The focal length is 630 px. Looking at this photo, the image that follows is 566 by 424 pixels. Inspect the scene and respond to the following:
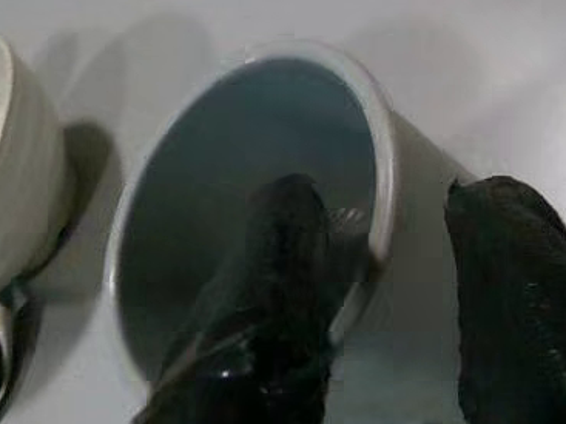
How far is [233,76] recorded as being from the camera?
15.4 cm

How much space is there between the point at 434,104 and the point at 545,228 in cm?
13.5

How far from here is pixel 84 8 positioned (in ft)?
1.432

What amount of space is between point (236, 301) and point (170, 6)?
12.42 inches

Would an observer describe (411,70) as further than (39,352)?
No

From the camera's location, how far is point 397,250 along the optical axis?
103mm

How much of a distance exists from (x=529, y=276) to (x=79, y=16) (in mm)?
429

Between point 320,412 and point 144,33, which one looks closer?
point 320,412

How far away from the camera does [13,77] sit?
0.289m

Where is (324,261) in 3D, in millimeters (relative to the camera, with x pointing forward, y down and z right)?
(87, 7, 6)

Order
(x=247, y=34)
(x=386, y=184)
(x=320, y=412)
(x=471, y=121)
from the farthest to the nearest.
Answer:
1. (x=247, y=34)
2. (x=471, y=121)
3. (x=386, y=184)
4. (x=320, y=412)

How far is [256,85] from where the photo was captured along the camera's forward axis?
15.5 cm

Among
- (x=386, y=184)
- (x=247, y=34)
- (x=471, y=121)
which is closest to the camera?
(x=386, y=184)

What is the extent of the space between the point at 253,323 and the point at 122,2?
374 mm

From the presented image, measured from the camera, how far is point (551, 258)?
7.0 centimetres

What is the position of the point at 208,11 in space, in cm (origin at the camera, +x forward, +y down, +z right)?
(32.5, -10.5, -3.9)

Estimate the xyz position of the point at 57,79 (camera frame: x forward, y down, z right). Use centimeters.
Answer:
(42.4, -8.8, -14.8)

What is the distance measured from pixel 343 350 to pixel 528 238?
1.66 inches

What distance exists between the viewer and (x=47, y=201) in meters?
0.308

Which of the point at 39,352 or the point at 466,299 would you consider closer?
the point at 466,299

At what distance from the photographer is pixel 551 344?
0.062m

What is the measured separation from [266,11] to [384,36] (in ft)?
0.262

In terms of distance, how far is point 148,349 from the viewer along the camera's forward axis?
0.492 ft
